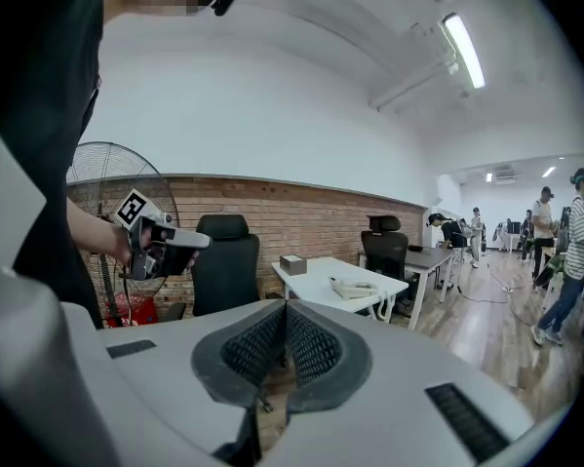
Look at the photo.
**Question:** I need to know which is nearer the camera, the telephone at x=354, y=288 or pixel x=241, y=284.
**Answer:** The telephone at x=354, y=288

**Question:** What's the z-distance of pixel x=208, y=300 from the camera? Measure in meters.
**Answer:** 0.899 meters

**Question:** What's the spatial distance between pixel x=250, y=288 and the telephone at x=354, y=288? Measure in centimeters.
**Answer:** 73.0 centimeters

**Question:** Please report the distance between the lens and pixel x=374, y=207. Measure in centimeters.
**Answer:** 182.0 centimeters

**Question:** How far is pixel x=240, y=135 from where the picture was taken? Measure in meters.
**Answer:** 0.988 meters

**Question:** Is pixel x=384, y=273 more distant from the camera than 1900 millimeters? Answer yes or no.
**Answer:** No

